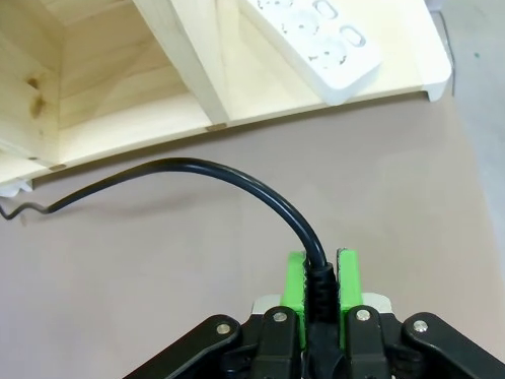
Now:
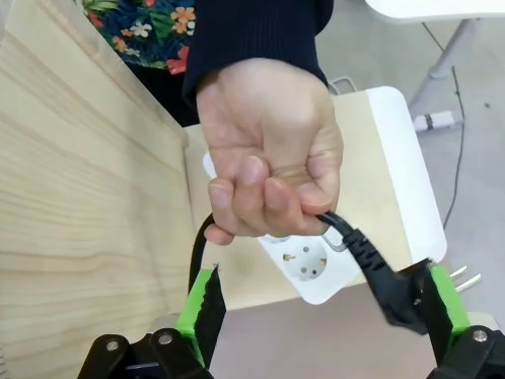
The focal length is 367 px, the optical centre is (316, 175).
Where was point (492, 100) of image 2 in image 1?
[481, 50]
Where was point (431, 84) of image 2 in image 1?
hidden
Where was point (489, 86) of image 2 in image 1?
[478, 38]
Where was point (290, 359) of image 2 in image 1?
[307, 187]
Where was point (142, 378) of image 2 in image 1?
on the gripper
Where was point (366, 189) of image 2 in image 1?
[377, 19]
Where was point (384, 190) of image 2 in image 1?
[393, 21]
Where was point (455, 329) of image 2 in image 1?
on the gripper
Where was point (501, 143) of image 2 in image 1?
[490, 90]
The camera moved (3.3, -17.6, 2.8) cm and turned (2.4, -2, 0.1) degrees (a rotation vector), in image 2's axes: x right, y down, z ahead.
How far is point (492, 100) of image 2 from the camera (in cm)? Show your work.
Match in image 1: (481, 50)
Lens distortion: too large to triangulate
Depth by eye ~ 143.3 cm
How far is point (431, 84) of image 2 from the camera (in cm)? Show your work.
Match in image 1: hidden, so can't triangulate
Depth by eye ~ 99.9 cm
